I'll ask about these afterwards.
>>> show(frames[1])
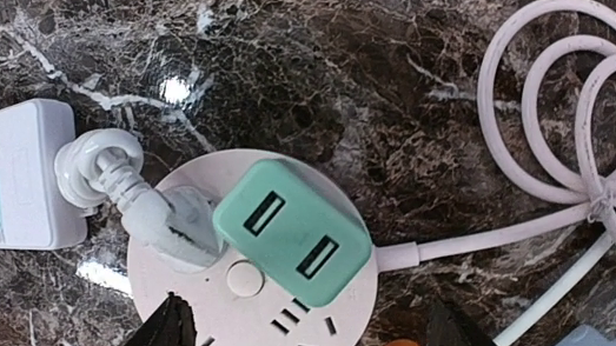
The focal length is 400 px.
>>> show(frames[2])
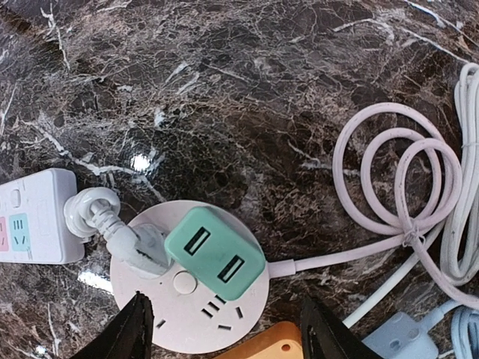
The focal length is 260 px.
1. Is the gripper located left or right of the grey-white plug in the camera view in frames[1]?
Right
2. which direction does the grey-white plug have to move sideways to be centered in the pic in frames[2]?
Right
